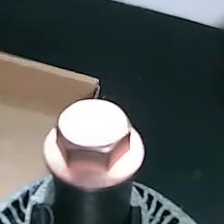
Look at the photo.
checking depth order, the point at (182, 162) or the copper bolt at (95, 142) nearer the camera?
copper bolt at (95, 142)
The point at (144, 119) closer than the point at (52, 145)?
no
the depth at the point at (223, 37)? [cm] A rough figure will do.
45
Compute the depth of the point at (5, 35) in camera coordinates. [cm] A rough figure will do.
42
